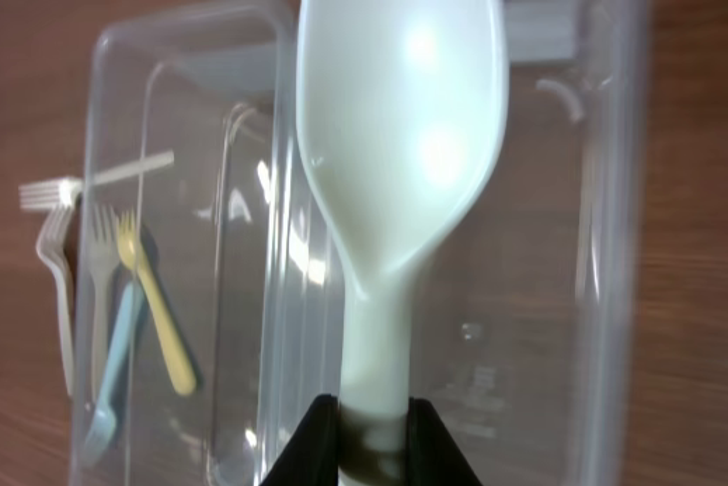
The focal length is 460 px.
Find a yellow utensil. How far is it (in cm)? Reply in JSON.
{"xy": [132, 254], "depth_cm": 37.4}
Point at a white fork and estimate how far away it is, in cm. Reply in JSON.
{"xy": [51, 238], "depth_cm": 41.7}
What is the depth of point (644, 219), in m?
0.230
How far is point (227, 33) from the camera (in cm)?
22.9
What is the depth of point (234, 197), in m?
0.334
